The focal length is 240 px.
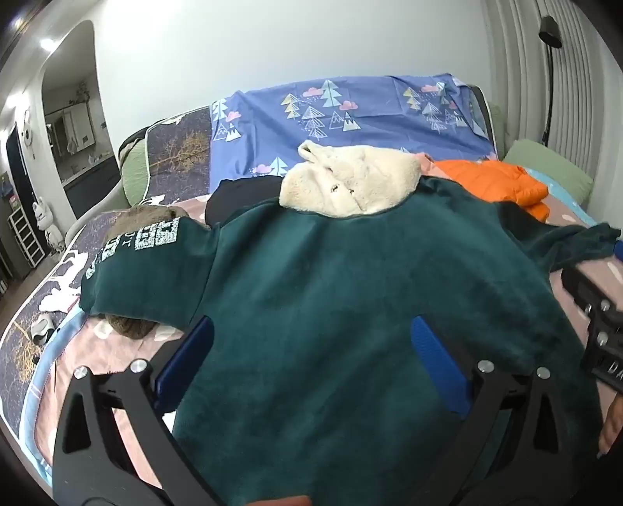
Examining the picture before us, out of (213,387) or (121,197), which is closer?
(213,387)

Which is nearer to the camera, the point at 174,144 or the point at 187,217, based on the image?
the point at 187,217

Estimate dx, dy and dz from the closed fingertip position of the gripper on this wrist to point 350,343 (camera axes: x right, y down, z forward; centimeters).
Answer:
(4.1, 6.1, 9.4)

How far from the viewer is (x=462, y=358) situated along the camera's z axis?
6.7 centimetres

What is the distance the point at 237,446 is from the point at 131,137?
1626mm

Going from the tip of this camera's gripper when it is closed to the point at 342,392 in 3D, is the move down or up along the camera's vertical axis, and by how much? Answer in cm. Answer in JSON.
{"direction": "down", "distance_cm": 9.8}

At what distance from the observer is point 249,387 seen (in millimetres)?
204

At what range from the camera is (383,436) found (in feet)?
0.488

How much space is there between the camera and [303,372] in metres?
0.209

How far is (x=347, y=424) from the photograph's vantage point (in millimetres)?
165

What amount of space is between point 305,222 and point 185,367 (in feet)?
0.890

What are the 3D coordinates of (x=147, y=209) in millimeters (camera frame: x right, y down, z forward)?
(-376, -88, 450)

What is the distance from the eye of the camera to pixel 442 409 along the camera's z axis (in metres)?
0.149

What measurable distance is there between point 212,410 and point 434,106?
4.362ft

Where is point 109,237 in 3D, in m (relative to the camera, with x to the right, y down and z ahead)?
(-0.433, -0.024, 0.377)

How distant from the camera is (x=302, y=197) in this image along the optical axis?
0.345 metres

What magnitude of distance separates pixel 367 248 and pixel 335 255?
0.042 m

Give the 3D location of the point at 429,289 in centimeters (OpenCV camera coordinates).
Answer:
(13.6, 4.7, 24.5)

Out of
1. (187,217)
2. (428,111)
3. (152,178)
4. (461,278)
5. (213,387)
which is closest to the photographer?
(213,387)

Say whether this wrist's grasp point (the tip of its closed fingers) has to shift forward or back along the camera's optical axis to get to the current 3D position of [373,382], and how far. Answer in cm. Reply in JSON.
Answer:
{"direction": "forward", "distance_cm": 5.9}

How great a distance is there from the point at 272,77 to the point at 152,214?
0.984m

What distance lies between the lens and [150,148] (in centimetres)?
104.8

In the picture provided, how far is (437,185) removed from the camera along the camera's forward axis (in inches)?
13.24

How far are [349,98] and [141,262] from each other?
107.1 cm

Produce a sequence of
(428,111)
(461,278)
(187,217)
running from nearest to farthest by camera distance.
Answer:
(461,278) < (187,217) < (428,111)

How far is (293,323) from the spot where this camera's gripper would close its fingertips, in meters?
0.130

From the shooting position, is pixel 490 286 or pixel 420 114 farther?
pixel 420 114
